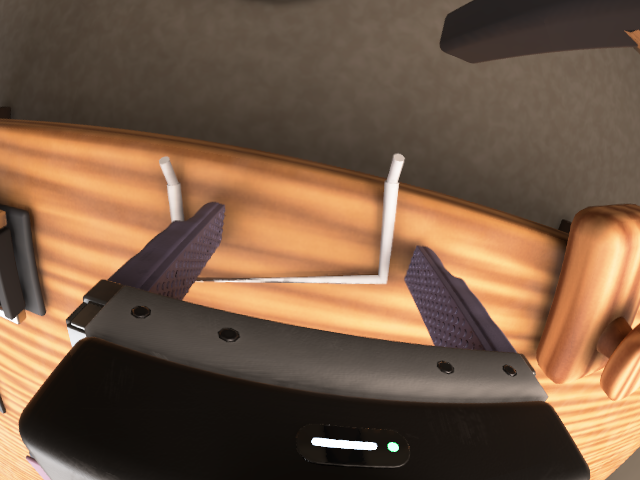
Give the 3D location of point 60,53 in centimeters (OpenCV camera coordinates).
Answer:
(-82.7, -59.4, 69.8)

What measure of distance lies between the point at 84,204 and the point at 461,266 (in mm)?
248

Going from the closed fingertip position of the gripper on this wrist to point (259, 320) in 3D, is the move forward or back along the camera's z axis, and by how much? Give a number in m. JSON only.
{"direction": "back", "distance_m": 0.112}

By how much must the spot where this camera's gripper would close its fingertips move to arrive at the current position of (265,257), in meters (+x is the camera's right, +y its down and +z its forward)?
(-0.032, 0.008, 0.007)

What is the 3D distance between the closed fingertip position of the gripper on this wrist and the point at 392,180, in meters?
0.054

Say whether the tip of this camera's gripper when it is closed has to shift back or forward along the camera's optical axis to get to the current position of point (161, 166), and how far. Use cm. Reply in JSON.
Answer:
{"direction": "back", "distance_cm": 3.2}

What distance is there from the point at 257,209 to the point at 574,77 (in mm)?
1236

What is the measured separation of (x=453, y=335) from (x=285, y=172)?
0.119 m

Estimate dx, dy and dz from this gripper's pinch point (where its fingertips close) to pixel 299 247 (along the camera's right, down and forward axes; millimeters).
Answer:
(-11, 2, 5)

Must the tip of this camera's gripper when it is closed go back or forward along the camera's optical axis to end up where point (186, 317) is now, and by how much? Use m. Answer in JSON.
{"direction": "back", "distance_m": 0.118}

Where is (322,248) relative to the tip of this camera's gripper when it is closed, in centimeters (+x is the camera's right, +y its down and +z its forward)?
(0.2, 0.3, 0.6)

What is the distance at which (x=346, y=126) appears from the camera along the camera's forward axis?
86.7 cm

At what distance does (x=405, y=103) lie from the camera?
2.775 feet

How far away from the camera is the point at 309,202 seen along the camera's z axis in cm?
18.1

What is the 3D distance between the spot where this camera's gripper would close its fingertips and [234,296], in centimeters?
6.5

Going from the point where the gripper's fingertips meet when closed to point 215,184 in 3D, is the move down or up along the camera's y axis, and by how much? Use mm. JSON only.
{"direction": "up", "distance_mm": 33}

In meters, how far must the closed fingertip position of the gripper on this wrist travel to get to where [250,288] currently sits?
0.053

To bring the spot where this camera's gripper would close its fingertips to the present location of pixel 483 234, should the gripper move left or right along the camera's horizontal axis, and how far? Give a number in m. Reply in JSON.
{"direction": "right", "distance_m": 0.106}

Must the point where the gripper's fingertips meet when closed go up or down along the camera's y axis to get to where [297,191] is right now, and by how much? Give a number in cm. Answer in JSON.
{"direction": "up", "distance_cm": 2.9}

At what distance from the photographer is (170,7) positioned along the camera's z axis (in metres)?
0.696
